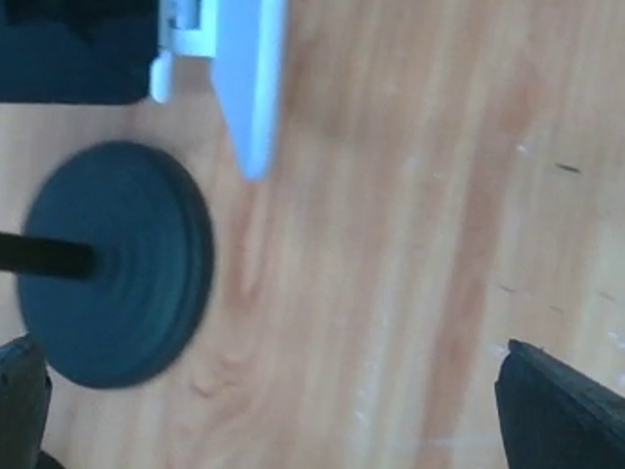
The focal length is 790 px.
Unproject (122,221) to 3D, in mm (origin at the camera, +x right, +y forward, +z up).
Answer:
(-82, 335, 5)

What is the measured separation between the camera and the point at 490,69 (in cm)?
27.9

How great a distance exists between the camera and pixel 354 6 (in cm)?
31.0

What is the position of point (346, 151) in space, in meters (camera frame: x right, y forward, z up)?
(0.013, 0.305, 0.032)

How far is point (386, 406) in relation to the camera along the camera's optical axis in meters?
0.28

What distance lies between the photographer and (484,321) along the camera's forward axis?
269 mm

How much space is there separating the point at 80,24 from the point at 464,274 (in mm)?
157

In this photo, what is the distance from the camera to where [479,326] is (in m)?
0.27

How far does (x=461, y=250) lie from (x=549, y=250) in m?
0.03

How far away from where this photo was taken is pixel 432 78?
290mm

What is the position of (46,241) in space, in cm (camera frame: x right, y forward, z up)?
(-10.9, 31.6, -0.3)

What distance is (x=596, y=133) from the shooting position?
0.847 ft

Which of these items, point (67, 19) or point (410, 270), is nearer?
point (67, 19)

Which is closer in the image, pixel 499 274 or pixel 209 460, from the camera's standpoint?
pixel 499 274

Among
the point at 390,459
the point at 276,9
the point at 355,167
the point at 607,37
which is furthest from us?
the point at 355,167

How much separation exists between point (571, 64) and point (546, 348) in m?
0.09

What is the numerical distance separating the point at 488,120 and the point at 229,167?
0.11m

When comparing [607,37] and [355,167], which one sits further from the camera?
[355,167]

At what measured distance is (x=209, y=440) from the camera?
322 millimetres

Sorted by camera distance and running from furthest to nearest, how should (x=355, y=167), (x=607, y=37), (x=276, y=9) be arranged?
(x=355, y=167) → (x=607, y=37) → (x=276, y=9)

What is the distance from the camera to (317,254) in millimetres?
306

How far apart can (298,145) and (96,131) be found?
4.54 inches
